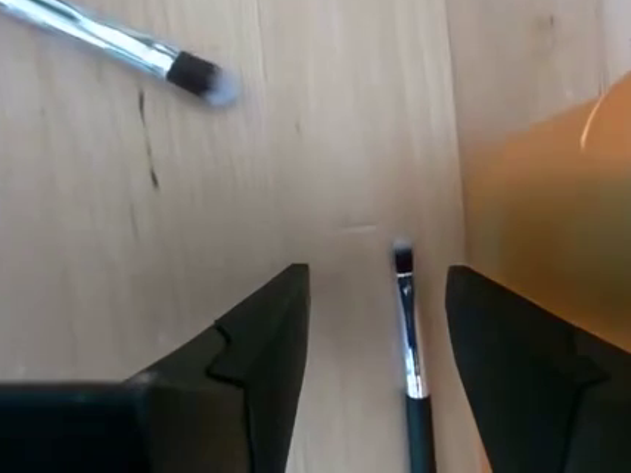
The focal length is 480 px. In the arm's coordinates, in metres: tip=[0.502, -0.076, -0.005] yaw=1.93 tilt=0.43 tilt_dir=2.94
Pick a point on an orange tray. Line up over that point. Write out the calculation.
Orange tray: at (606, 223)
Where the gripper would land: (382, 284)
Gap right in the image ~ 0.023 m
Gap up in the image ~ 0.016 m
Image right, in the arm's axes = (cos(yaw), sin(yaw)) = (cos(1.93), sin(1.93)) = (-0.352, 0.936)
Image up, in the arm's axes = (-sin(yaw), cos(yaw)) = (-0.936, -0.352)
Move = gap right * image right + gap up * image up = 0.023 * (-0.352, 0.936) + 0.016 * (-0.936, -0.352) = (-0.023, 0.016) m
Goal = tip + move = (0.502, -0.076) + (-0.023, 0.016) = (0.479, -0.060) m
Distance to move = sqrt((-0.023)**2 + 0.016**2) = 0.028 m
Lined up already (within 0.02 m)? 0.028 >= 0.02, so no
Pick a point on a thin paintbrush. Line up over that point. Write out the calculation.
Thin paintbrush: at (410, 363)
Where the gripper would land: (382, 284)
Gap right in the image ~ 0.007 m
Gap up in the image ~ -0.019 m
Image right, in the arm's axes = (cos(yaw), sin(yaw)) = (cos(1.93), sin(1.93)) = (-0.352, 0.936)
Image up, in the arm's axes = (-sin(yaw), cos(yaw)) = (-0.936, -0.352)
Move = gap right * image right + gap up * image up = 0.007 * (-0.352, 0.936) + (-0.019) * (-0.936, -0.352) = (0.015, 0.013) m
Goal = tip + move = (0.502, -0.076) + (0.015, 0.013) = (0.517, -0.063) m
Distance to move = sqrt(0.015**2 + 0.013**2) = 0.01985 m
Lined up already (within 0.02 m)? 0.01985 < 0.02, so yes
